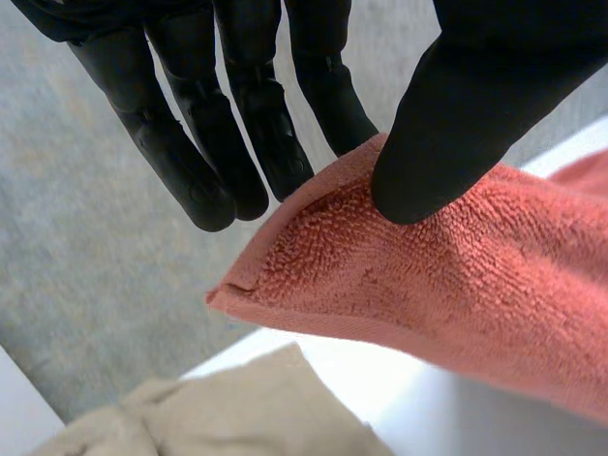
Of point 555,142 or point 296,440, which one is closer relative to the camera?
point 296,440

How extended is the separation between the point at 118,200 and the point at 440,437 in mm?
529

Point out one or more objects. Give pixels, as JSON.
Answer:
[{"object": "towel", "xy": [458, 276]}]

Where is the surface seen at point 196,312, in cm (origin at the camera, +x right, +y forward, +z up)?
(-18.8, 65.8, -14.6)

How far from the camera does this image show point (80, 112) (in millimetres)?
540

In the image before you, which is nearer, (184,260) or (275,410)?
(275,410)

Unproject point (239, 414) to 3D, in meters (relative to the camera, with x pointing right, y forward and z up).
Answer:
(-0.075, 0.436, -0.217)

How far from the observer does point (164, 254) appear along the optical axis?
24.51 inches

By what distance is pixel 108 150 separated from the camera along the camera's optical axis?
0.563 metres

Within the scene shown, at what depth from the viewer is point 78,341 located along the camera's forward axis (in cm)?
60.7

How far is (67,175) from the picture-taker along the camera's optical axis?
0.555 m

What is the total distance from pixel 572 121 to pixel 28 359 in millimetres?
1154

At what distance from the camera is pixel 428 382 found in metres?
0.382

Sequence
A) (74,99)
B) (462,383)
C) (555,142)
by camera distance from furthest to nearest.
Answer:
(555,142) → (74,99) → (462,383)

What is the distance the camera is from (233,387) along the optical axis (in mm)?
481

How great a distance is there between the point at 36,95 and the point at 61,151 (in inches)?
3.11

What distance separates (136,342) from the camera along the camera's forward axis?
636mm

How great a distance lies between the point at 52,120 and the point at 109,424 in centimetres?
41.4
